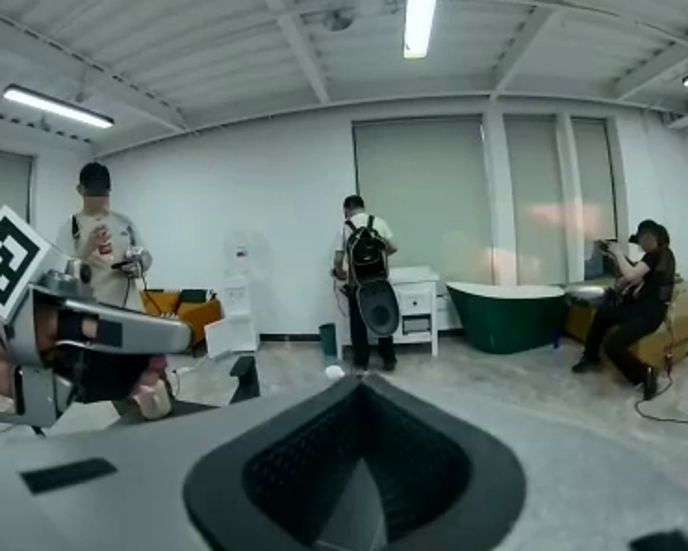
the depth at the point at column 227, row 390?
Roughly 7.4 feet.
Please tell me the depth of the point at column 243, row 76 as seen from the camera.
Roughly 7.7 feet.
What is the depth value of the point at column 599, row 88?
Roughly 6.9 feet.
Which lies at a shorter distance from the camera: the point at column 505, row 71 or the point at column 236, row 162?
The point at column 505, row 71.
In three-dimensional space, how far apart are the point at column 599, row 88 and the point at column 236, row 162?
Roughly 15.2 feet.
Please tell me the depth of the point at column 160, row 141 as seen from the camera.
Roughly 10.9 feet.
